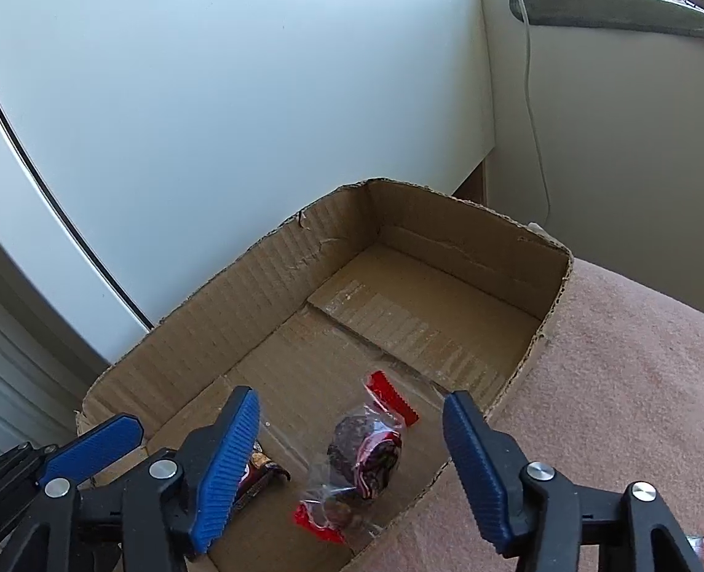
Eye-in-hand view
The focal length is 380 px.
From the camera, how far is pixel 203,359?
It's roughly 23.4 centimeters from the lens.
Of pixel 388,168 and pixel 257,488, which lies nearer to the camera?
Pixel 257,488, by the look of it.
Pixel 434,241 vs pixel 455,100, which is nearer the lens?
That's pixel 434,241.
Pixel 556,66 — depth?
Roughly 44.7 centimeters.
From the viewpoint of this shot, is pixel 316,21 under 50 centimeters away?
yep
